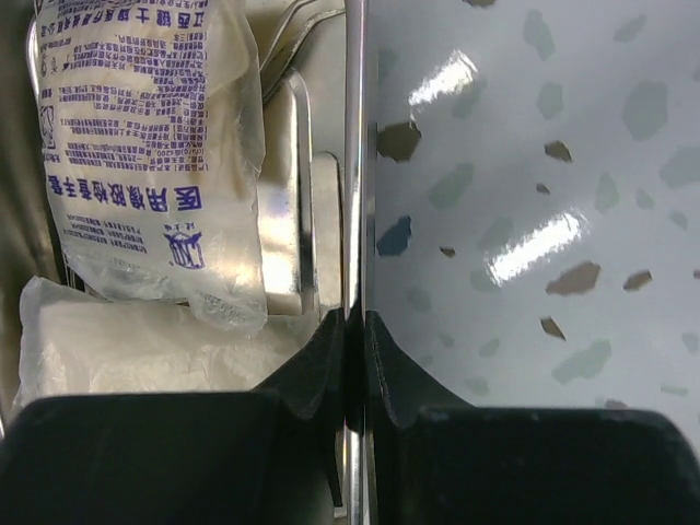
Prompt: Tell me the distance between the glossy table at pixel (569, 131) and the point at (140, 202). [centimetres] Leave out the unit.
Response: 15.4

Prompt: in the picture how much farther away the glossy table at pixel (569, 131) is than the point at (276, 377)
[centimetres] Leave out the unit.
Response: 6.4

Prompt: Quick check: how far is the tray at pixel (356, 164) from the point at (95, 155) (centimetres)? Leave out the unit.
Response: 9.1

